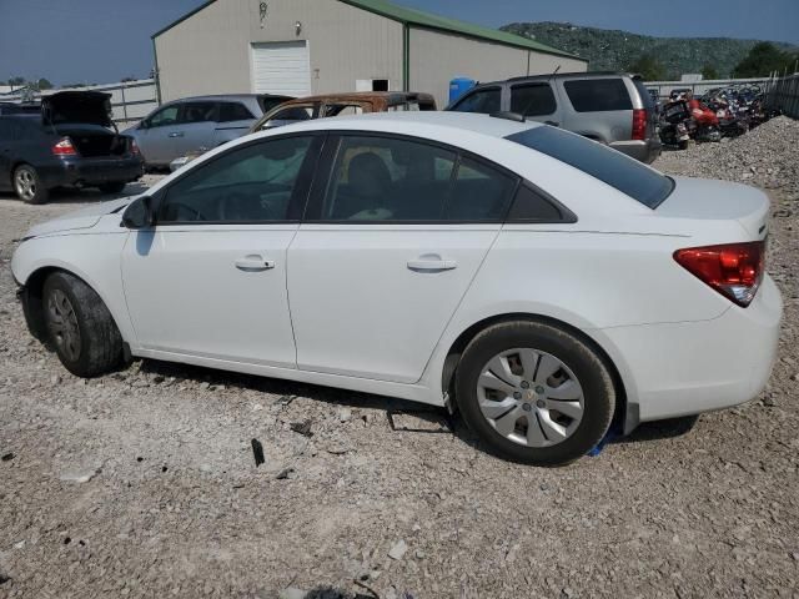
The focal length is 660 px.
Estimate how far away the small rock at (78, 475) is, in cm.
320.5
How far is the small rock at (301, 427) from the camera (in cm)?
359.0
